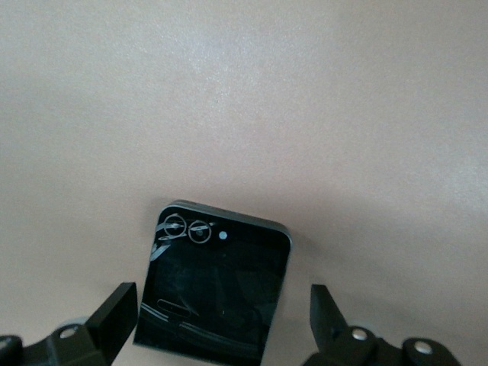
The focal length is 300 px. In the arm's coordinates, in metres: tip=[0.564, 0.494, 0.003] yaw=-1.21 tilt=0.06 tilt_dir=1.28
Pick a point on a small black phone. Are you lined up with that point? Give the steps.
Small black phone: pixel (213, 285)
Spot straight below the gripper: (226, 291)
Error right in the picture ≈ -0.006 m
Error up in the picture ≈ 0.007 m
Picture right, in the arm's axes = (cos(yaw), sin(yaw)) = (cos(-1.21), sin(-1.21)) = (0.353, -0.936)
Picture up, in the arm's axes = (-sin(yaw), cos(yaw)) = (0.936, 0.353)
Move = error right · picture right + error up · picture up = -0.006 · (0.353, -0.936) + 0.007 · (0.936, 0.353) = (0.004, 0.008) m
New position = tip + move = (0.564, 0.494) + (0.004, 0.008) = (0.568, 0.502) m
Length of the move = √(0.004² + 0.008²) = 0.009 m
Lined up (within 0.02 m)? 0.009 < 0.02, so yes
